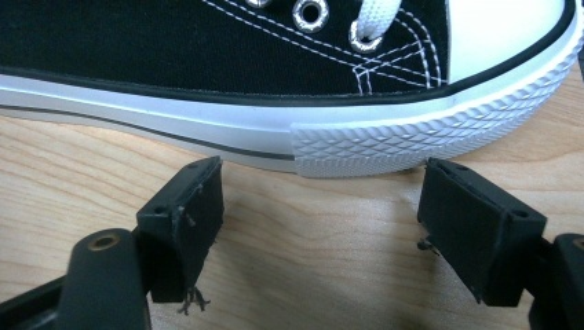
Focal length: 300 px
Q: What is the depth value of the spot at (526, 85)? Answer in inches. Answer in JSON.
A: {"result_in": 3.6}
Q: Find the distance between the spot at (475, 96) and the camera. Answer in inches. Answer in JSON.
A: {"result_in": 3.5}
Q: How far is the spot at (332, 255) from me, looking through this camera? Answer in inches. Answer in JSON.
A: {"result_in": 3.9}
